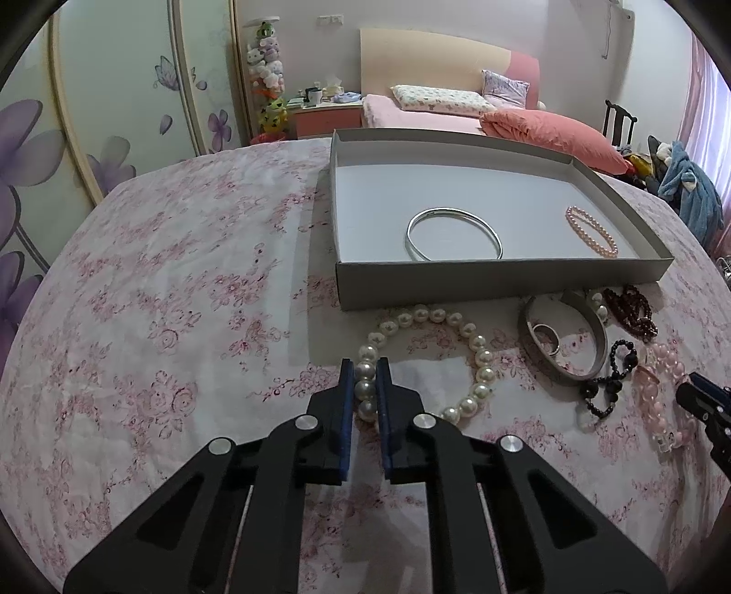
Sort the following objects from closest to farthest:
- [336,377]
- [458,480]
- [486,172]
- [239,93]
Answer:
[458,480], [336,377], [486,172], [239,93]

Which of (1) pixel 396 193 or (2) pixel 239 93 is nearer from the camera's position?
(1) pixel 396 193

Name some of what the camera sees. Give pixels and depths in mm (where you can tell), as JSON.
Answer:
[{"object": "black bead bracelet", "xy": [608, 387]}, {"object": "small pink pearl bracelet", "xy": [591, 230]}, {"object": "white pearl bracelet", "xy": [480, 360]}, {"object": "thin silver bangle", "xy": [452, 233]}, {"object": "wide silver bangle", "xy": [566, 338]}, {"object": "grey tray", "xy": [503, 282], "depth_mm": 143}]

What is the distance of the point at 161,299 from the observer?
0.156m

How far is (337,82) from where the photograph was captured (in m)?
1.553

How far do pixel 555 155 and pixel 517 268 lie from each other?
28.3 centimetres

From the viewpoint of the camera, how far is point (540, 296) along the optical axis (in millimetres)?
158

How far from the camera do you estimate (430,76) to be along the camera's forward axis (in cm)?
155.7

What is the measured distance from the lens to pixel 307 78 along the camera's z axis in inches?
61.78

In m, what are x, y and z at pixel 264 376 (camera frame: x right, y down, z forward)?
(-0.048, 0.038, 0.126)

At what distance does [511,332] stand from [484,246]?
69 mm

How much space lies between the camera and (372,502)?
9.1 centimetres

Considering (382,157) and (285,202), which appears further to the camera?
(382,157)

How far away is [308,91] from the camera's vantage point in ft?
5.114

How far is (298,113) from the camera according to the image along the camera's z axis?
1521 mm

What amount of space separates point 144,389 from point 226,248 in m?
0.115

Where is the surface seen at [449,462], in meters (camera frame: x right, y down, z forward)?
(0.020, 0.039, 0.056)

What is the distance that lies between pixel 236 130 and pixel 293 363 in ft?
6.788
